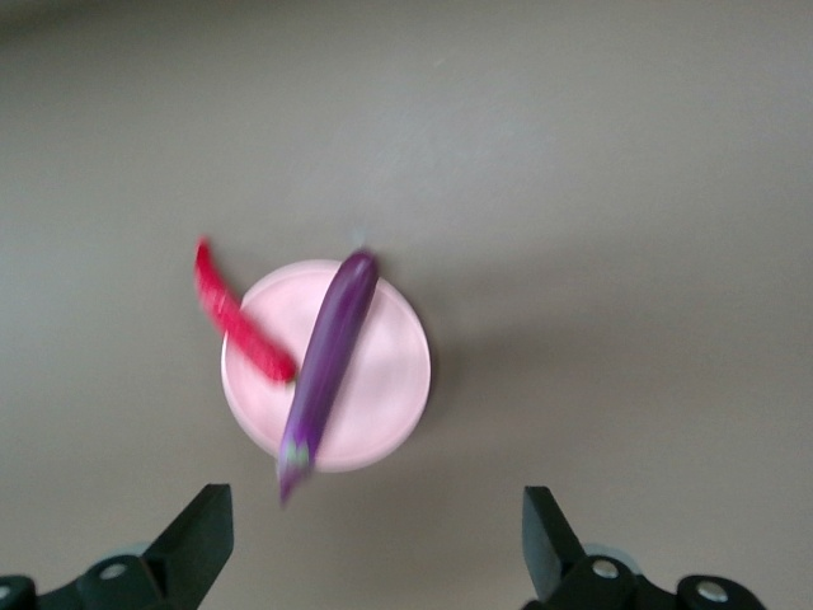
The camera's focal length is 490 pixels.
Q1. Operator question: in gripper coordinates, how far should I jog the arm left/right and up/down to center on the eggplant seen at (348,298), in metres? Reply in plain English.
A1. The sideways and vertical offset from the gripper's axis to the eggplant seen at (348,298) is 0.044 metres left and 0.050 metres up.

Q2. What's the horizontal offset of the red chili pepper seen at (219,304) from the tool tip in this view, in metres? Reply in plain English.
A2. Laterally, the red chili pepper seen at (219,304) lies away from the gripper tips by 0.173 metres left.

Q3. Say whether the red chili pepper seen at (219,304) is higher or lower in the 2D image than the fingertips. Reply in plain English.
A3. The red chili pepper seen at (219,304) is higher in the 2D image.

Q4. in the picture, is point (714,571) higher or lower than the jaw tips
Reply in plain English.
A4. In the picture, point (714,571) appears lower than the jaw tips.

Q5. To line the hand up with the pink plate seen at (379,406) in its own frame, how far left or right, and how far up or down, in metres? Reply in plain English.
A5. Aligning the claw with the pink plate seen at (379,406) in the tool frame takes 0.022 metres left and 0.062 metres down.

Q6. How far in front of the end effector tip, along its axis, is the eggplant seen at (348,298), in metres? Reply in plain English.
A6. In the gripper's forward direction, the gap from the tips to the eggplant seen at (348,298) measures 0.268 metres.

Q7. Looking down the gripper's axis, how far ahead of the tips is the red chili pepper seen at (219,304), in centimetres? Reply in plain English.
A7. In the pointing direction, the distance still to close between the jaws and the red chili pepper seen at (219,304) is 31.0 centimetres.

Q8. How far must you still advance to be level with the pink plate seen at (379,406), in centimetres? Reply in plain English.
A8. The fingertips would draw even with the pink plate seen at (379,406) after a forward move of 32.5 centimetres.

